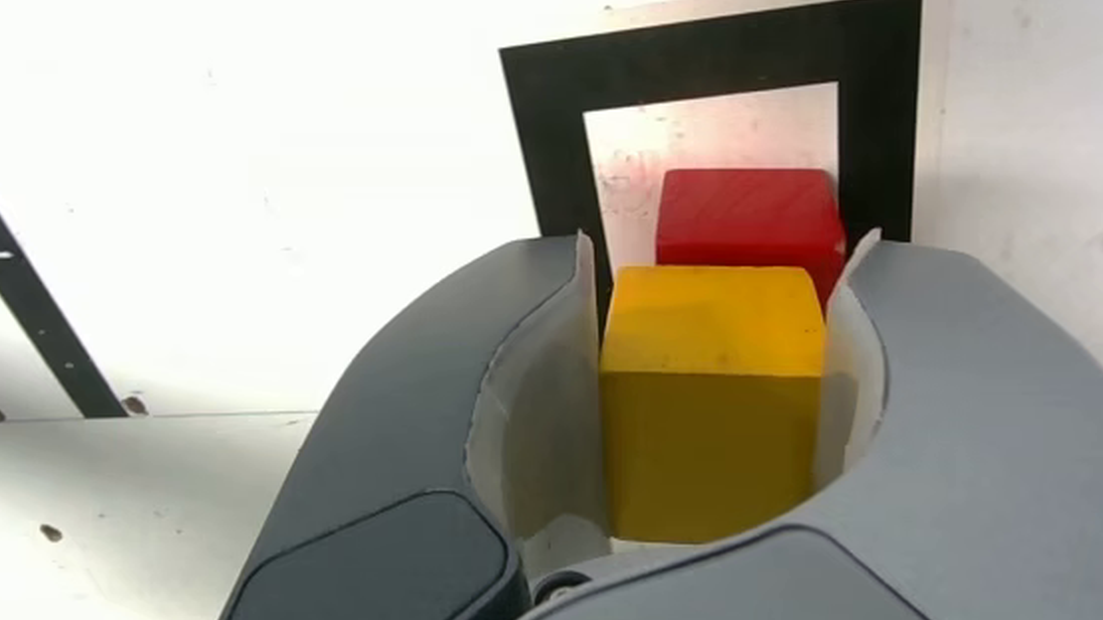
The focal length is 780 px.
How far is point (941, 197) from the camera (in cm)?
19.4
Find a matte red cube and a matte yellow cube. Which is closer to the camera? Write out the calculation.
Matte red cube: at (724, 215), depth ≈ 17.6 cm
Matte yellow cube: at (710, 372), depth ≈ 12.3 cm
Comparison: 12.3 < 17.6
Answer: matte yellow cube
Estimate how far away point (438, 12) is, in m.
0.187
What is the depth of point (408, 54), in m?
0.194
